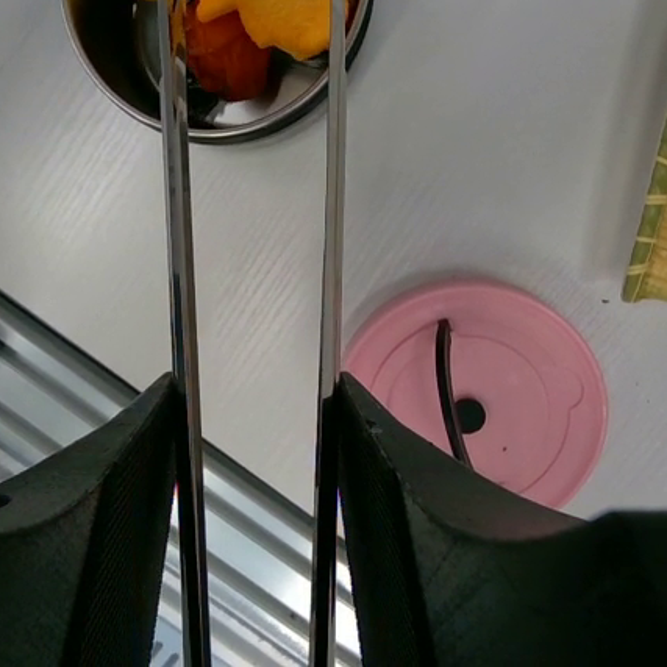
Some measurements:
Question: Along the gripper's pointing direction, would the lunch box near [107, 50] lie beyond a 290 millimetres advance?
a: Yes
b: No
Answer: b

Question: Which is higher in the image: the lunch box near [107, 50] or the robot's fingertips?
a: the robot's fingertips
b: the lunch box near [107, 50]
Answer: b

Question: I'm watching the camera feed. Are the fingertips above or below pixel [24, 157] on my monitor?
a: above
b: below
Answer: b

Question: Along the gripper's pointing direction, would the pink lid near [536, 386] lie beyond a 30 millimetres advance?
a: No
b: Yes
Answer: b

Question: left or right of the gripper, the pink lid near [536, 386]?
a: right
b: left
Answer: a

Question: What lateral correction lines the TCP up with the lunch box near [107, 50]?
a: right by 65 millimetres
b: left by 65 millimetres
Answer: b

